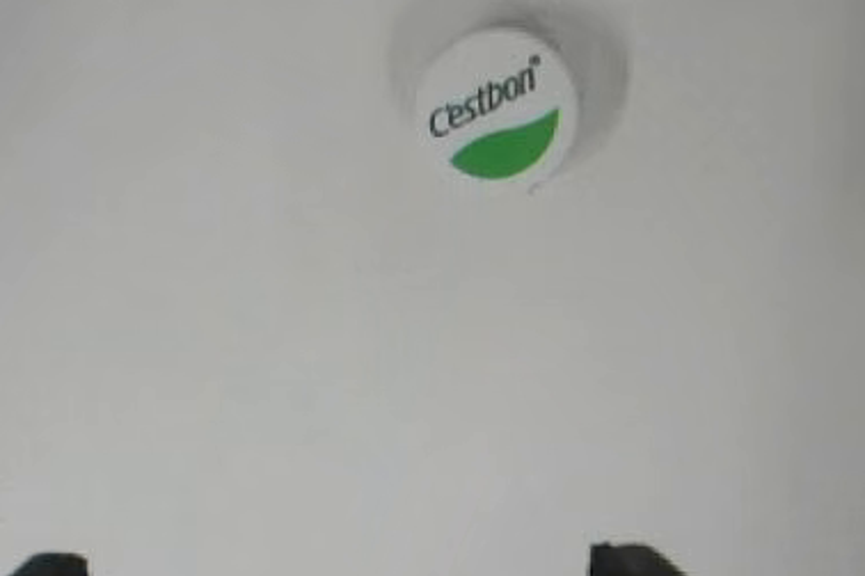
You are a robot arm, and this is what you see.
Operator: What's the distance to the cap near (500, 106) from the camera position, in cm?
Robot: 20.6 cm
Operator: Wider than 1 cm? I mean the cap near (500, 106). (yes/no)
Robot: yes
